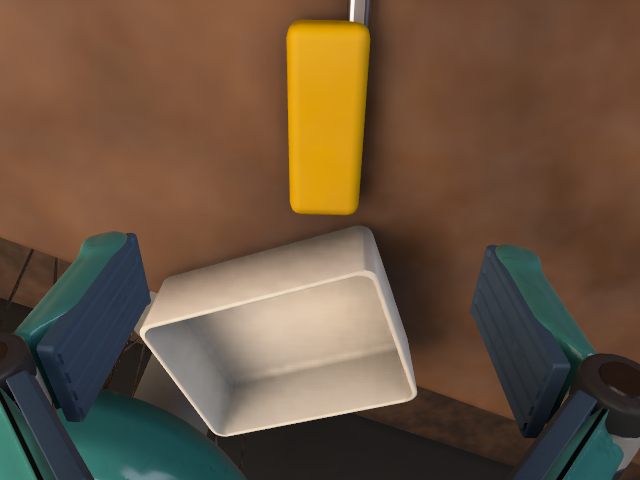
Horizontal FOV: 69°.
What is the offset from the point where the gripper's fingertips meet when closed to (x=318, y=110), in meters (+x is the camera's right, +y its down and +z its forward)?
(0.002, -0.066, 0.069)

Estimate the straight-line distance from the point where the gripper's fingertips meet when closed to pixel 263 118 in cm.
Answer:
11.5

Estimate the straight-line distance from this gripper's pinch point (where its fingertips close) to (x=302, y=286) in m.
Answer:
0.091

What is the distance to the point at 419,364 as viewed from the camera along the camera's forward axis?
318mm

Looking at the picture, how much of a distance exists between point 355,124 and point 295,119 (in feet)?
0.088

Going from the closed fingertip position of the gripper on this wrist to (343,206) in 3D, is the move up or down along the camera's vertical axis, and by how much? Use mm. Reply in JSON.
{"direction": "up", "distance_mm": 26}

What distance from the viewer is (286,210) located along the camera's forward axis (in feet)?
0.833

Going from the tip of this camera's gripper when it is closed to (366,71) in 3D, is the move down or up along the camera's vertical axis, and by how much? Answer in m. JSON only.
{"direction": "up", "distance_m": 0.081}

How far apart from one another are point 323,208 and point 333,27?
8.3 centimetres

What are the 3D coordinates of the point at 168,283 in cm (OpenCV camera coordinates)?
(-8.8, 2.5, 27.0)

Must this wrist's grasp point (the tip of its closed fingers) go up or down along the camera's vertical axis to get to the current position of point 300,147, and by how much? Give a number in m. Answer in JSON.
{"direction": "up", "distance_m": 0.052}

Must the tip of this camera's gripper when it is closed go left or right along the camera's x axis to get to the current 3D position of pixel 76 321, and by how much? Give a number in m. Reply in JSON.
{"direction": "left", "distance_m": 0.050}

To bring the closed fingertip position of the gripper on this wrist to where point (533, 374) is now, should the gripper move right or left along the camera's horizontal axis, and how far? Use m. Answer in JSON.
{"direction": "right", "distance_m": 0.048}

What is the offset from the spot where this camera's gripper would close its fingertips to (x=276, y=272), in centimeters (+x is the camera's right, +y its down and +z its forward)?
(-2.0, 0.8, 10.6)

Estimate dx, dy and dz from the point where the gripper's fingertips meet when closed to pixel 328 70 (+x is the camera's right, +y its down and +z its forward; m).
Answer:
(0.006, -0.080, 0.059)

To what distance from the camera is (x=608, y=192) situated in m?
0.244

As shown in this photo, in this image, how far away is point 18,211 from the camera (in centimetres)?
25.8

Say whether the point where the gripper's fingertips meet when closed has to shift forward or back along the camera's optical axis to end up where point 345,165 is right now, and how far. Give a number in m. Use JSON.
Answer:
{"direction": "forward", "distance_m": 0.083}

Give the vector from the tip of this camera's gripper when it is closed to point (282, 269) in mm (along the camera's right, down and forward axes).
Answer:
(-17, 6, 106)
